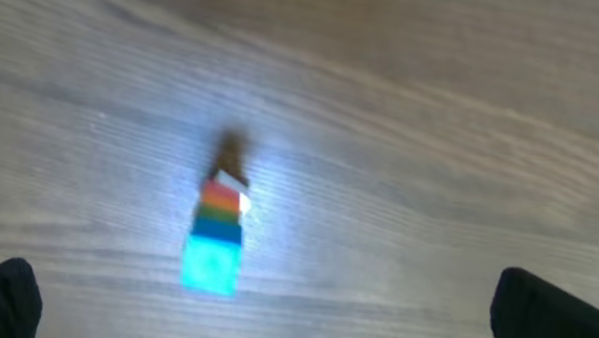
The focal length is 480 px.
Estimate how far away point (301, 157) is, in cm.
35.3
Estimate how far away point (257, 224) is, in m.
0.36
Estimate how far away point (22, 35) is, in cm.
33.4
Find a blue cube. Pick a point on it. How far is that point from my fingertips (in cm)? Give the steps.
Where the fingertips would meet: at (263, 289), depth ≈ 9.9 cm
Blue cube: at (211, 255), depth ≈ 23.0 cm
Ahead = object depth - fingertip depth = 23.0 - 9.9 = 13.1 cm
Right of the fingertips ≈ -2.5 cm
Down from the fingertips ≈ 2.4 cm
Distance = √(ahead² + right² + down²) = √(13.1² + (-2.5)² + 2.4²) = 13.6 cm
